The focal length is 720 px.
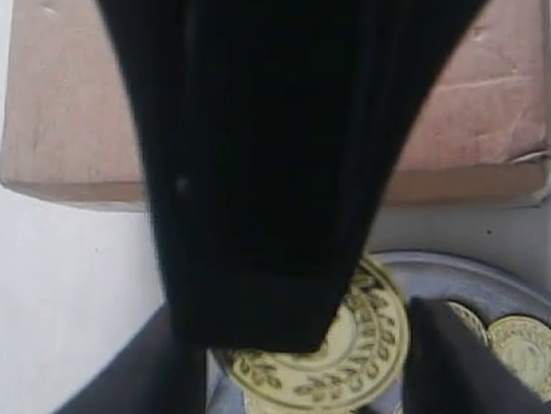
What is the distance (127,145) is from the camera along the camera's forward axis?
0.26m

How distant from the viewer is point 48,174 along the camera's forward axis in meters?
0.27

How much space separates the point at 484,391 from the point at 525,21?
0.15 meters

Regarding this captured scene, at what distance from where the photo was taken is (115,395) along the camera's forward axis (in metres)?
0.09

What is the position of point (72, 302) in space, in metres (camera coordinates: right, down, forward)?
(-0.107, 0.050, 0.390)

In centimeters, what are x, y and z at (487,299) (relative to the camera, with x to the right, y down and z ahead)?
(8.7, 3.8, 29.4)

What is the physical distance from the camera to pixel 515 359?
28.6cm

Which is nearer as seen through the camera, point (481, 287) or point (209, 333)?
point (209, 333)

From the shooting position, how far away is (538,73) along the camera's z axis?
20.0 centimetres

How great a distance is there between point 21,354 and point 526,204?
0.901 feet

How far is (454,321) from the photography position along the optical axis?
0.344 ft

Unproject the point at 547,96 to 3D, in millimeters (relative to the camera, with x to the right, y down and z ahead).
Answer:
(78, -31, 201)

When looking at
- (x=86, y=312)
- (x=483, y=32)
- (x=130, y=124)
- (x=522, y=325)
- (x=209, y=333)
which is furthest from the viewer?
(x=86, y=312)

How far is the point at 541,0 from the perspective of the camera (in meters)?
0.20

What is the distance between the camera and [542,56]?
0.658 feet

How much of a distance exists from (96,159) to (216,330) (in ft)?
0.58

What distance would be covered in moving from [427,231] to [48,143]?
0.529 feet

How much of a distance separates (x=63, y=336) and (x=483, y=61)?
274mm

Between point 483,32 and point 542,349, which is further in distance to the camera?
point 542,349

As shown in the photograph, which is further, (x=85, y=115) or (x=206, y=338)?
(x=85, y=115)

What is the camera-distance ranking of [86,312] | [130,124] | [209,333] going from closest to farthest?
[209,333] < [130,124] < [86,312]

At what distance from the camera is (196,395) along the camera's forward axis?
4.30 inches
